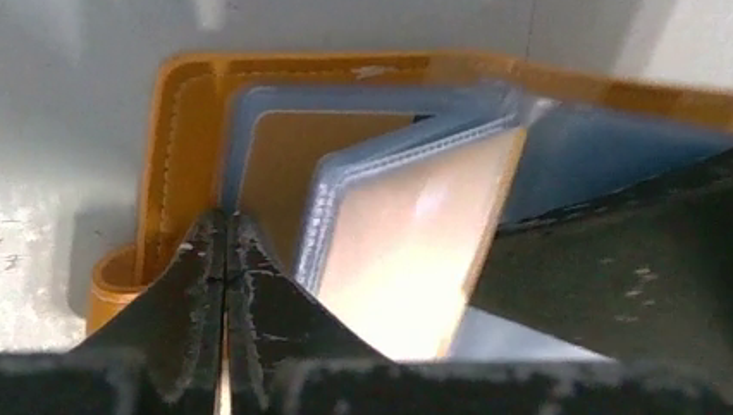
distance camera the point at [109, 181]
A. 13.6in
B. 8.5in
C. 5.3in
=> C. 5.3in
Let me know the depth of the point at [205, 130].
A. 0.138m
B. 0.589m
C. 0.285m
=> A. 0.138m
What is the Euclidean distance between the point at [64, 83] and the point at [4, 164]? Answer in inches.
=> 0.7in
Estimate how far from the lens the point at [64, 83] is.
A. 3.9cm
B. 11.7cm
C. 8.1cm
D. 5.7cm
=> B. 11.7cm
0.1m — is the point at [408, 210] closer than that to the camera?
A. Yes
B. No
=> B. No
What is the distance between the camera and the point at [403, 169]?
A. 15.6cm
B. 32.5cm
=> A. 15.6cm
